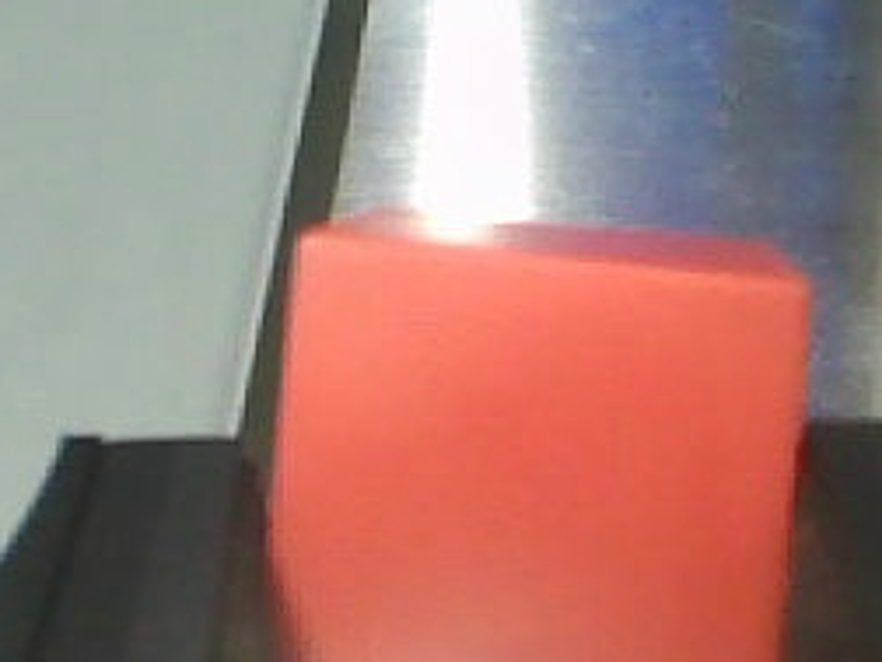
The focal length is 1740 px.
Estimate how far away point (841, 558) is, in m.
0.099
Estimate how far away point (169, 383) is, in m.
0.309
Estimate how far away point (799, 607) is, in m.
0.105
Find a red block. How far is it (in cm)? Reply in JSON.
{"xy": [540, 425], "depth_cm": 10.4}
